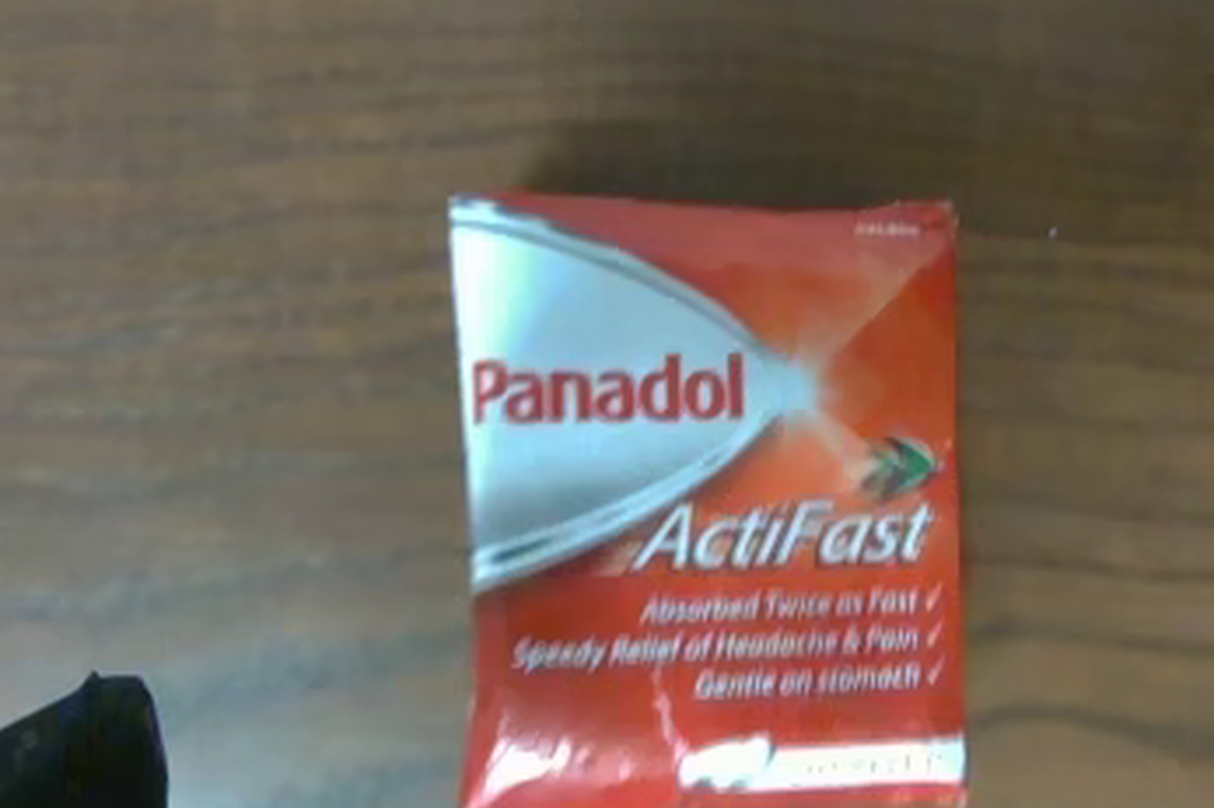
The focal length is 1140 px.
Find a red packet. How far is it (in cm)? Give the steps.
Location: (704, 348)
Edges: (470, 512), (956, 506)
Size in pixels = sqrt((956 - 470)^2 + (512 - 506)^2) = 486 px
Actual size: about 6.6 cm
Depth = focal length * actual size / size in pixels = 1140 * 6.6 / 486 = 15.5 cm
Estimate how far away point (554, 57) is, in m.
0.189
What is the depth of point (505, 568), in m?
0.148
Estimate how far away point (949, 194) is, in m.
0.195
